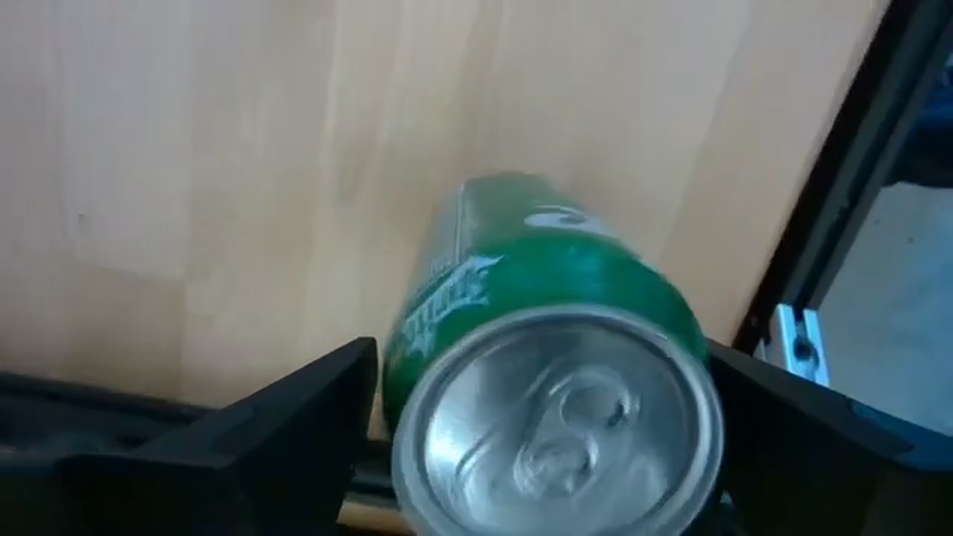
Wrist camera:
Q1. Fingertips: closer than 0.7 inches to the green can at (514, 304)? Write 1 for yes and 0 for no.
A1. 0

